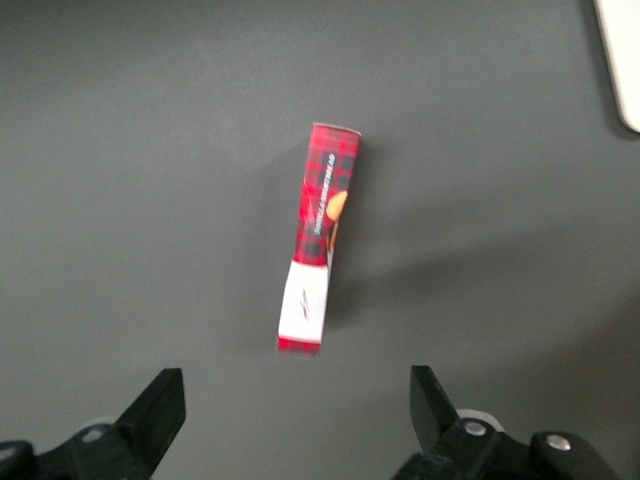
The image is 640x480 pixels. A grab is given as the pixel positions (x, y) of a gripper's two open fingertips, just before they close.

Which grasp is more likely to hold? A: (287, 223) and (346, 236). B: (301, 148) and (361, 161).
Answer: A

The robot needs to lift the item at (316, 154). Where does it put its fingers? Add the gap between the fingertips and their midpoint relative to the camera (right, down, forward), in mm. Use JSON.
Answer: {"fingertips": [[286, 234], [345, 244]], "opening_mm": 57, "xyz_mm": [-7, -6, 372]}

